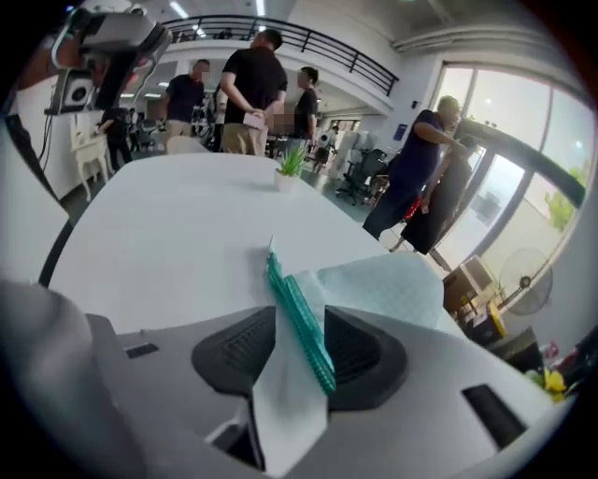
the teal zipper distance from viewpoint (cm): 12
